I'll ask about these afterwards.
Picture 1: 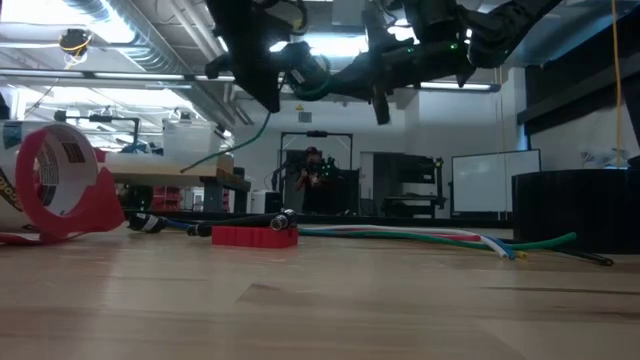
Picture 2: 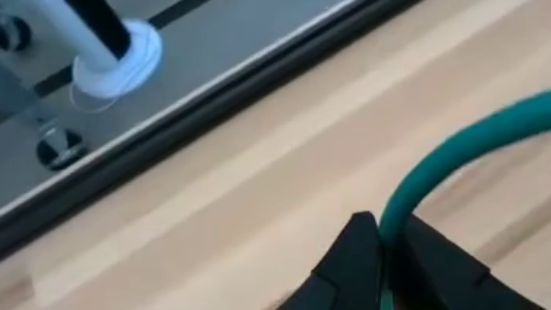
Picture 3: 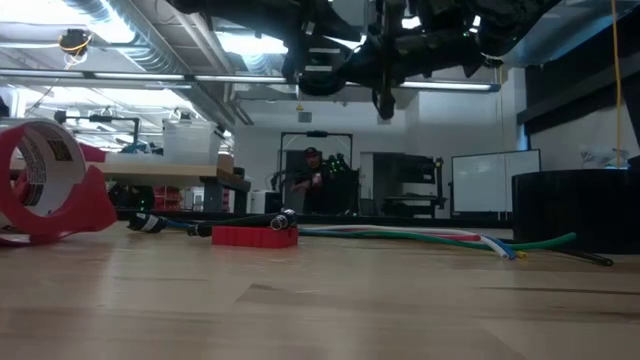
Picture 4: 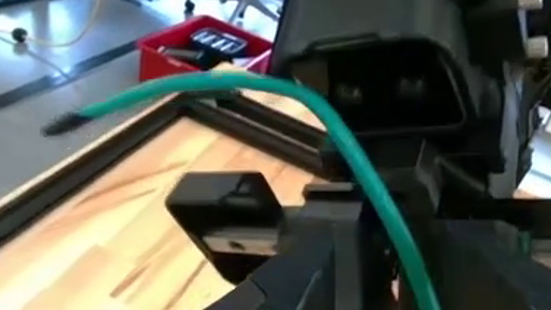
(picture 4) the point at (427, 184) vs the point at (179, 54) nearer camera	The point at (427, 184)
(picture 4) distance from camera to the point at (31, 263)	40.8 centimeters
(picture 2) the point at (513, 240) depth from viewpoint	27.8 centimeters
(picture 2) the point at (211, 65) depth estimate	153.1 centimeters
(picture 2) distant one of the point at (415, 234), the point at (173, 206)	The point at (173, 206)
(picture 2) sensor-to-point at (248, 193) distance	34.4 centimeters
